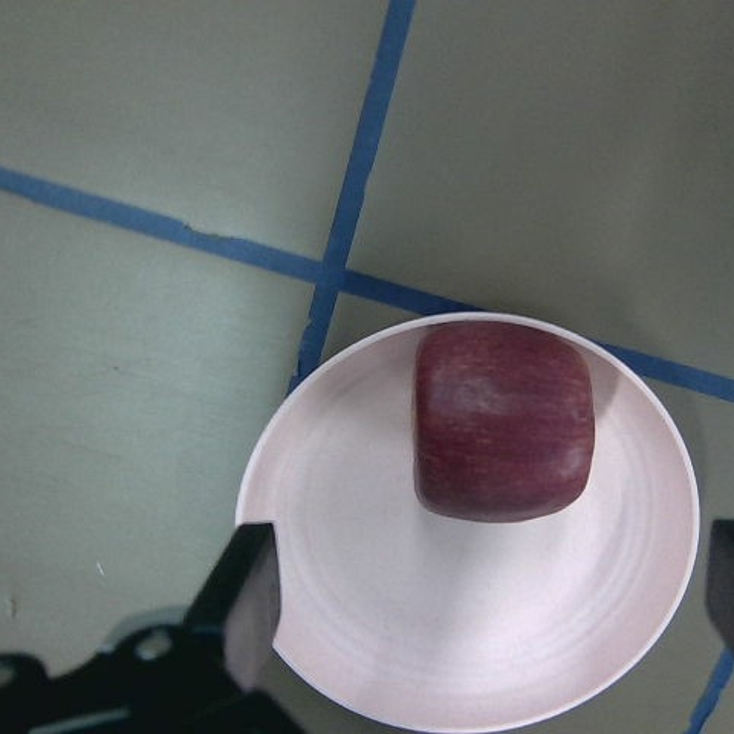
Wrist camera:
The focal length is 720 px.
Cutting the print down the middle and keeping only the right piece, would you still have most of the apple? Yes.
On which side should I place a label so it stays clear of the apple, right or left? Left.
